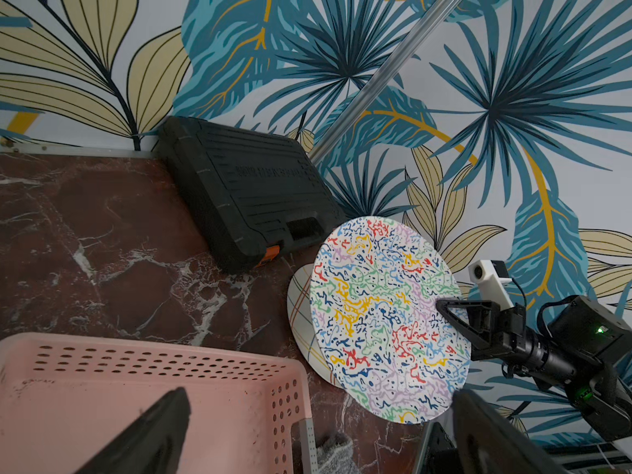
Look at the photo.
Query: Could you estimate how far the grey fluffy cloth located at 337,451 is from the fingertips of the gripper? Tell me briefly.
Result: About 37.3 centimetres.
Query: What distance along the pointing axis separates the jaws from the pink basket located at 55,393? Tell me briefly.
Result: Roughly 11.4 centimetres ahead of the tips.
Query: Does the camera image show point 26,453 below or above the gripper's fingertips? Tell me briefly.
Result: In the camera image, point 26,453 is below the gripper's fingertips.
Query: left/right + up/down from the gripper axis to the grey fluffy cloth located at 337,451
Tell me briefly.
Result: You'd move 2.6 centimetres right and 33.5 centimetres down.
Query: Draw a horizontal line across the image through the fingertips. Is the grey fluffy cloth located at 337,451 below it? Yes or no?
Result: Yes.
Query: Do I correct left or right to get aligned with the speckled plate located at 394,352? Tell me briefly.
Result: The speckled plate located at 394,352? right.
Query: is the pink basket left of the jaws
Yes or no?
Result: yes
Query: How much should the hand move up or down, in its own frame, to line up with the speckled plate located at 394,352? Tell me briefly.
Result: Go 18.6 centimetres down.
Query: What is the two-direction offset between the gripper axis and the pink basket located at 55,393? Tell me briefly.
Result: Go 25.3 centimetres left and 15.1 centimetres down.
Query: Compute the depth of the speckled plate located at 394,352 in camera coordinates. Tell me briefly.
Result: It's 35.2 centimetres away.
